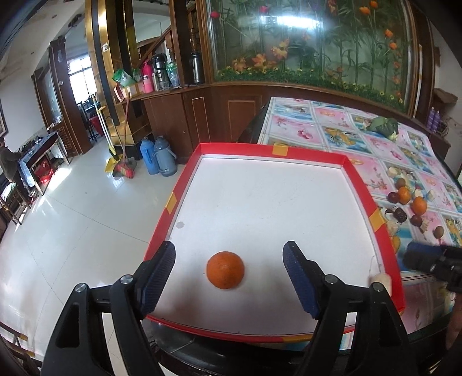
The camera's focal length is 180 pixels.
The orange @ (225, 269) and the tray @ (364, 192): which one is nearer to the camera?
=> the orange
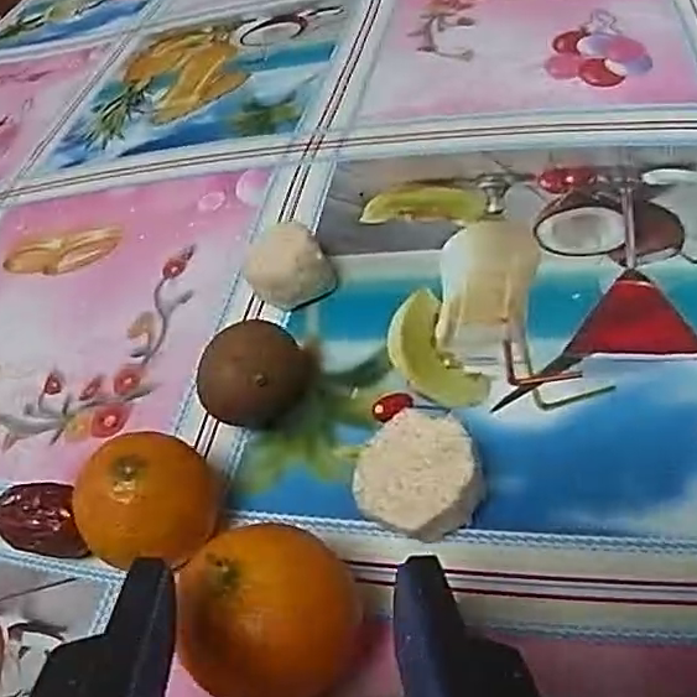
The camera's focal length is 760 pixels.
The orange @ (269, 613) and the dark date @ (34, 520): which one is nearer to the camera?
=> the orange
